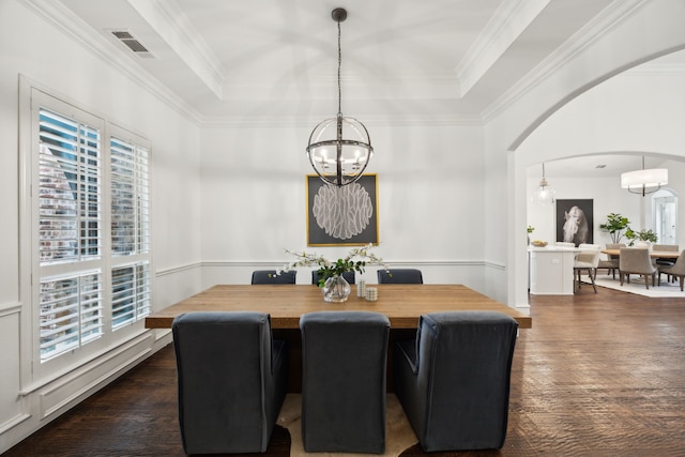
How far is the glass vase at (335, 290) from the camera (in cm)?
265.6
